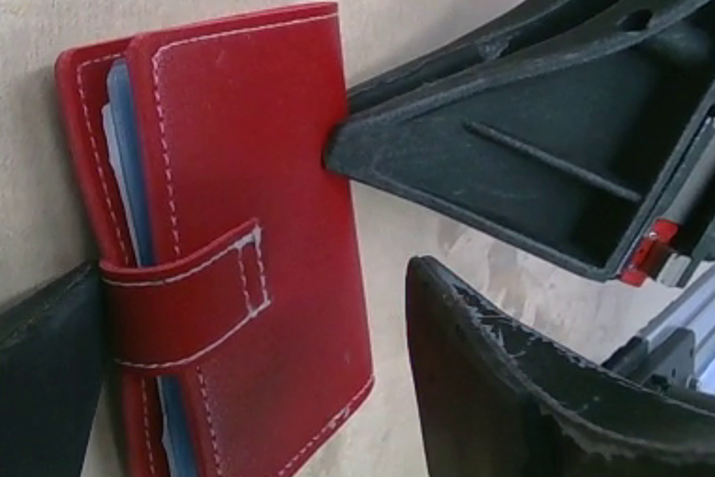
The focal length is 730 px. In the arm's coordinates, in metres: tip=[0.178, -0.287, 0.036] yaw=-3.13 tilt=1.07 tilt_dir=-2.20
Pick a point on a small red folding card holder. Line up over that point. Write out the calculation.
Small red folding card holder: at (246, 308)
Where the gripper would land: (242, 270)
Gap right in the image: about 0.003 m
Gap up in the image: about -0.008 m
Image right, in the arm's axes = (cos(yaw), sin(yaw)) = (cos(-3.13), sin(-3.13)) = (-1.000, -0.012)
Image up, in the arm's axes = (-sin(yaw), cos(yaw)) = (0.012, -1.000)
Move = gap right * image right + gap up * image up = 0.003 * (-1.000, -0.012) + (-0.008) * (0.012, -1.000) = (-0.003, 0.008) m
Target = tip + move = (0.178, -0.287) + (-0.003, 0.008) = (0.175, -0.279) m
Distance to move = sqrt((-0.003)^2 + 0.008^2) = 0.009 m
Lined up before moving (within 0.02 m)? 0.009 < 0.02, so yes
